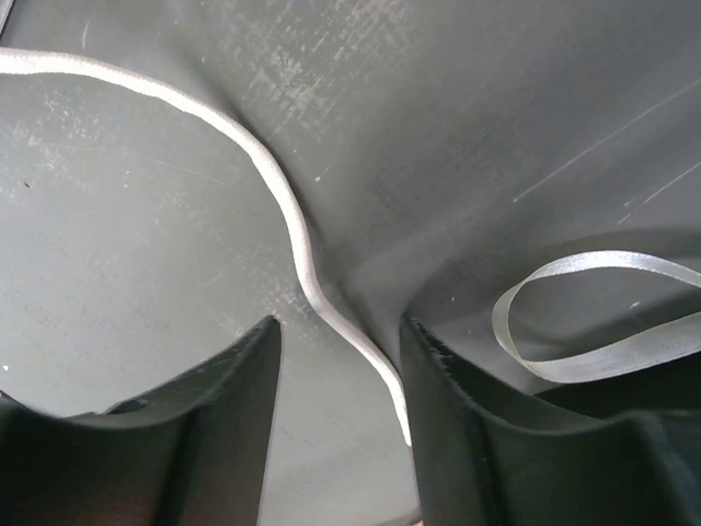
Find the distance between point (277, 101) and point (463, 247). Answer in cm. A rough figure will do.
7 cm
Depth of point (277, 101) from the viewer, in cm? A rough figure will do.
12 cm
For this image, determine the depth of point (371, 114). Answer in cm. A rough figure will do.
12 cm
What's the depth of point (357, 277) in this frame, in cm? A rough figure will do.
15 cm
